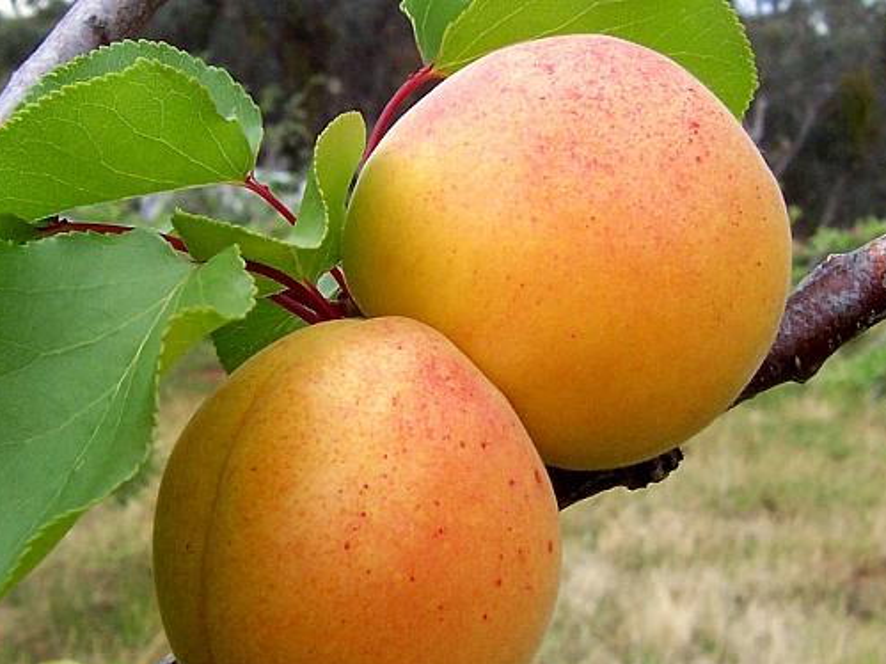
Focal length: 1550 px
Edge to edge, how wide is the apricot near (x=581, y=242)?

0.052 m

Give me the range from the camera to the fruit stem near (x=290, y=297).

0.206 m

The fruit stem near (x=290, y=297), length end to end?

0.040 m

